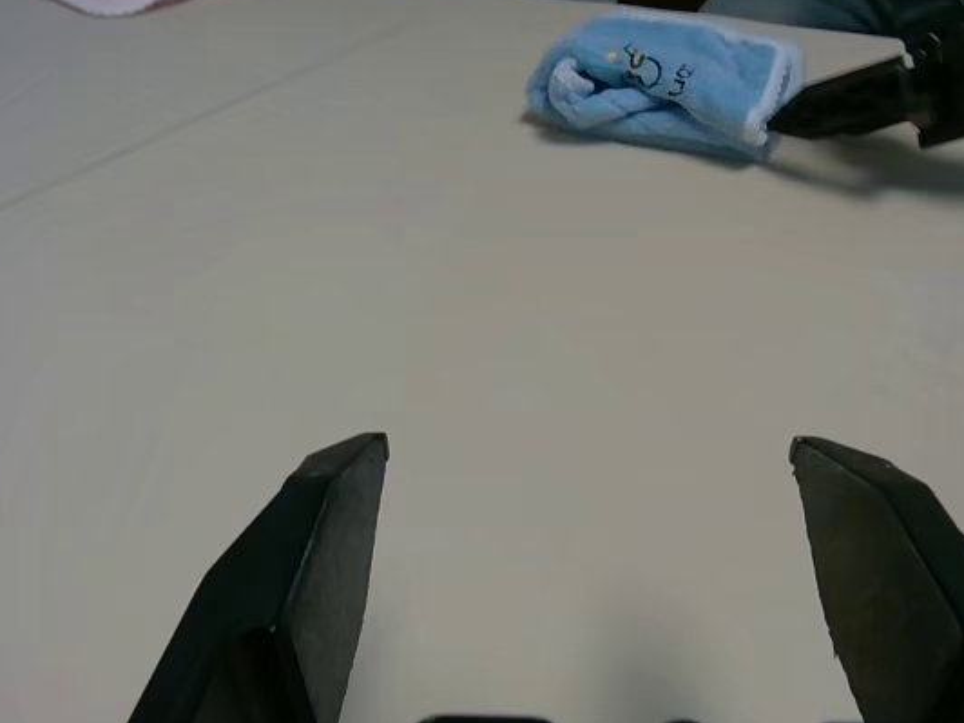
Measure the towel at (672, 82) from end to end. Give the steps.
True size ≈ 14.6 cm
Edge pixels: (542, 60), (785, 101)
Apparent size = √((785 − 542)² + (101 − 60)²) = 246 px
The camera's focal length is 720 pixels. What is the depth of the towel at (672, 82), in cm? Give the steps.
Distance = focal length × true size ÷ apparent size = 720 × 14.6 ÷ 246 = 42.7 cm
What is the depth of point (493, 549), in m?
0.21
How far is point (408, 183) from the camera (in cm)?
39.8
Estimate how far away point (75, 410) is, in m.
0.26
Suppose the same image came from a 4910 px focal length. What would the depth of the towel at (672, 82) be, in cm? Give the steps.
Distance = focal length × true size ÷ apparent size = 4910 × 14.6 ÷ 246 = 291.4 cm
